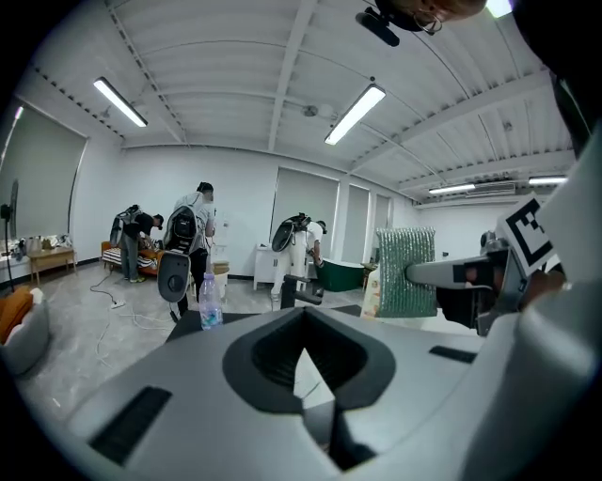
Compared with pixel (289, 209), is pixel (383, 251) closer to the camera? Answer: Yes
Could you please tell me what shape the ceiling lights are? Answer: Long, narrow strips
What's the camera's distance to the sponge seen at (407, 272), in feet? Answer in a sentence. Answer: It's about 0.5 feet away.
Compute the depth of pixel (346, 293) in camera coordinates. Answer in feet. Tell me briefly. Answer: Looks like 8.7 feet.
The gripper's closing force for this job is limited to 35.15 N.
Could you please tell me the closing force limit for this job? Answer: The closing force limit is 35.15 N.
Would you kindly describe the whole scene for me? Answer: This is a wide, fisheye view of a bright white room with a ribbed ceiling and strip lights, seen from a gripper. Several people wearing backpacks are standing or bending over in the background. A clear plastic bottle stands near the gripper, and a shiny textured item is held up on the right.
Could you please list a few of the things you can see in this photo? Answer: People with backpacks, plastic bottle, ceiling lights, grippers, armchair
